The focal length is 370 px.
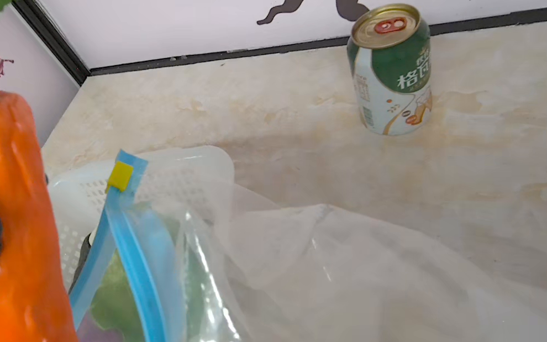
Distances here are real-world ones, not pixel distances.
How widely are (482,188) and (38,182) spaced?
1.267 feet

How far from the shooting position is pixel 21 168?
0.08 meters

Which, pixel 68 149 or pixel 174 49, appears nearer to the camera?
pixel 68 149

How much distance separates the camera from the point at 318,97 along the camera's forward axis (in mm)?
510

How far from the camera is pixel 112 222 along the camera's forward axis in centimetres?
9.5

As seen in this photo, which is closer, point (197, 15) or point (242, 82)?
point (242, 82)

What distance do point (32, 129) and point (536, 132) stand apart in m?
0.43

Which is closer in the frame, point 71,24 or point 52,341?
point 52,341

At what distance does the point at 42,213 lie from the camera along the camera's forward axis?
84mm

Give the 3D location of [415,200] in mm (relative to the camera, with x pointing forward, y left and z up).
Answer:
(400, -122, -25)

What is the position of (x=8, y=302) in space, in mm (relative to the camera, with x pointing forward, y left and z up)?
(80, 66, -32)

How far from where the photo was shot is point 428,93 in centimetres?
41.4

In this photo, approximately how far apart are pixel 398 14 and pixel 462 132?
0.419 ft

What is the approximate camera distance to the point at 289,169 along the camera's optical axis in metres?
0.46

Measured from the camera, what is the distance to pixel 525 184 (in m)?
0.39

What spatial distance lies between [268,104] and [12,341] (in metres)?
0.47

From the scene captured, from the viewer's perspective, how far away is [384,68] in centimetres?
37.1

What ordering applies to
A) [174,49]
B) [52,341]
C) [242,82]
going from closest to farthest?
[52,341] < [242,82] < [174,49]

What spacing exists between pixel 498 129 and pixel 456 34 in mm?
135

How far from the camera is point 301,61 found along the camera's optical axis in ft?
1.83

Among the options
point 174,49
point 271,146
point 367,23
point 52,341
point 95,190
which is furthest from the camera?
point 174,49

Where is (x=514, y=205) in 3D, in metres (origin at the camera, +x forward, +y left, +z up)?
(0.379, -0.185, -0.026)

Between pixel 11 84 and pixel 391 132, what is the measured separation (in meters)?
0.69
